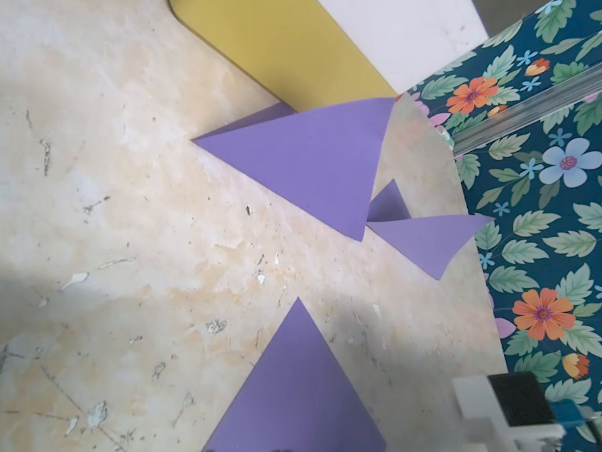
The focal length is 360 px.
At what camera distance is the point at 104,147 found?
184 millimetres

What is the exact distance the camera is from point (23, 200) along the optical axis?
5.66 inches

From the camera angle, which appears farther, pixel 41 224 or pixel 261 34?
pixel 261 34

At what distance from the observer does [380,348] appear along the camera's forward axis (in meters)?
0.344

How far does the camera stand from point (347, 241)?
14.18 inches

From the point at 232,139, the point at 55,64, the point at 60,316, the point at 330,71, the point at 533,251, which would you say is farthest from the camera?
the point at 533,251

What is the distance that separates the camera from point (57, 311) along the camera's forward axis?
13.9 centimetres

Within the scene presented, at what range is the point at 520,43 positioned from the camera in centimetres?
72.2

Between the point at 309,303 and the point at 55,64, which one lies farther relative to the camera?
the point at 309,303

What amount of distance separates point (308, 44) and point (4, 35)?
0.640ft

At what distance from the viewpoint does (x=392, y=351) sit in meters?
0.361

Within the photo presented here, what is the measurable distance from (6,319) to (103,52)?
14.9cm

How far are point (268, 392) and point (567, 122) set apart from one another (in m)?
0.849

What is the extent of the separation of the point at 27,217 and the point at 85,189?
0.031m

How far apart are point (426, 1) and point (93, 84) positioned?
0.222m

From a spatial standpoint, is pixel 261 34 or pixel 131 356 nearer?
pixel 131 356

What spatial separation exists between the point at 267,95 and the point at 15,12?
19.1cm

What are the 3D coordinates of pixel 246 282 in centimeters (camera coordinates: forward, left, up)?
(23.4, 3.7, -3.5)

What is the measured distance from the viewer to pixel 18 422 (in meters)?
0.116

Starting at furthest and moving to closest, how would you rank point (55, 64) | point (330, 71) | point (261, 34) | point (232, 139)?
point (330, 71)
point (261, 34)
point (232, 139)
point (55, 64)

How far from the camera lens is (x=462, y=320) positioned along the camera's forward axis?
22.38 inches

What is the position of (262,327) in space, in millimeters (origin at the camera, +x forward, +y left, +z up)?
(232, 26, -63)

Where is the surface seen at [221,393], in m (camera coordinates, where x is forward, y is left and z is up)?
(0.190, 0.044, -0.087)
